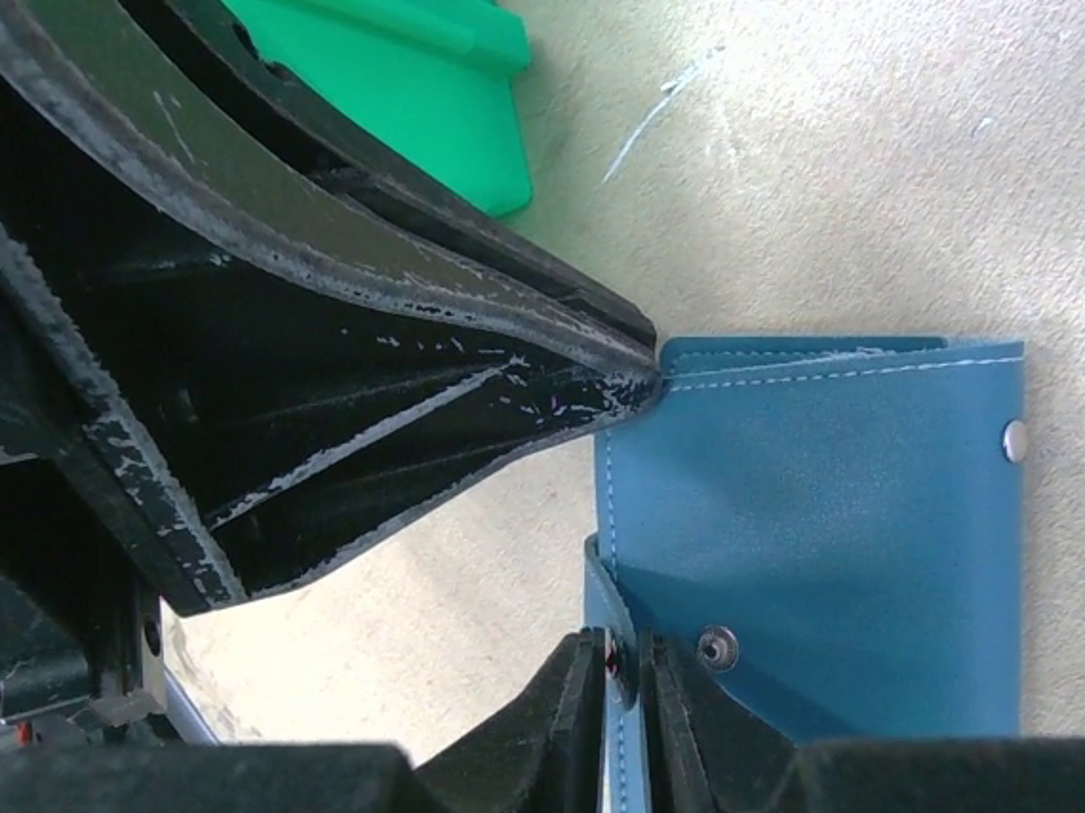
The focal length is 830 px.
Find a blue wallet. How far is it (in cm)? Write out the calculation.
Location: (806, 543)
Opposite edges: (587, 614), (1019, 614)
Size in the image = 1019 − 587 = 432 px
Actual size ≈ 7.8 cm
Distance from the camera = focal length × actual size ÷ size in the image = 830 × 7.8 ÷ 432 = 15.0 cm
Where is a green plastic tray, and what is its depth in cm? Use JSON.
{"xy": [414, 61], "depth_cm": 16.0}
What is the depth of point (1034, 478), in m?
0.140
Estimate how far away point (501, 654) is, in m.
0.219
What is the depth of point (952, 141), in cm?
13.9
